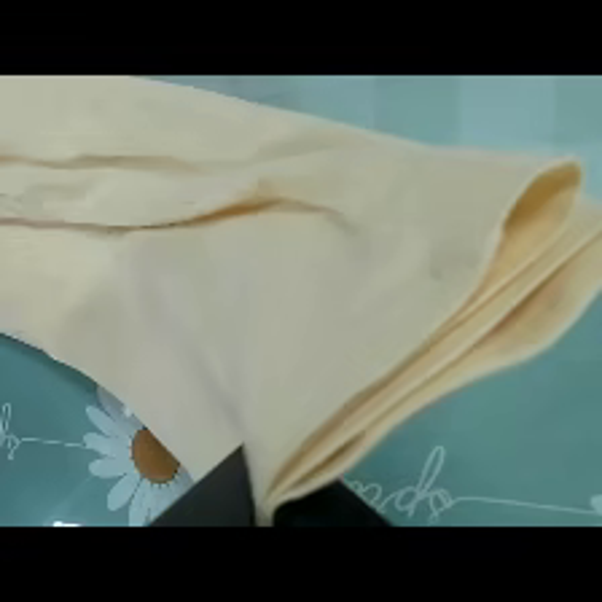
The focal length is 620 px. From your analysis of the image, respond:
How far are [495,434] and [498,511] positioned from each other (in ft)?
0.140

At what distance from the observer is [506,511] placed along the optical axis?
12.74 inches

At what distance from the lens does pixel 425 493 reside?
1.115 ft

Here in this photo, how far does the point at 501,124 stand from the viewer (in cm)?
29.3

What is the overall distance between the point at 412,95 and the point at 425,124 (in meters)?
0.016

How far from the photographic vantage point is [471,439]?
0.324m

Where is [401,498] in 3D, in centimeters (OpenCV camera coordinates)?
(7.9, 9.2, 34.6)

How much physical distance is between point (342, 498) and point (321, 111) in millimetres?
239

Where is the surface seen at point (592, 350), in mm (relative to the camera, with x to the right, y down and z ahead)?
(158, 8, 295)

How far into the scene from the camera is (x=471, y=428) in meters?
0.324

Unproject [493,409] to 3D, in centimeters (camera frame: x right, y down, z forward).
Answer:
(11.9, 3.9, 31.8)

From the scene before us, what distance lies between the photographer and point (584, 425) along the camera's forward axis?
0.302 metres

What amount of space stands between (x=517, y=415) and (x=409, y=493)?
0.073 meters

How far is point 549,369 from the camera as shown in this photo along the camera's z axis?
0.995ft

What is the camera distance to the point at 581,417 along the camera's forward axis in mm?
302

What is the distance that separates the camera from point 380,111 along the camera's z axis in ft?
1.034
